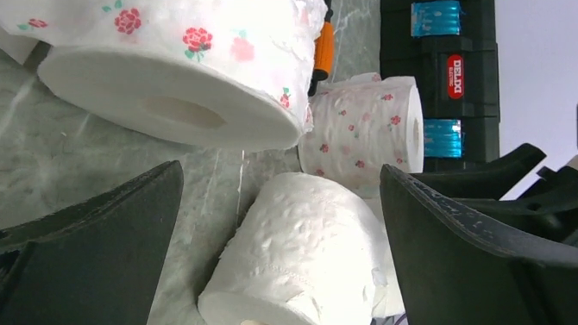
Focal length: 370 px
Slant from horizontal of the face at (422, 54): 77 deg
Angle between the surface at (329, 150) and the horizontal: 89 deg
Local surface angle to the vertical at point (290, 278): 24 deg
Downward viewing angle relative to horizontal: 27 deg
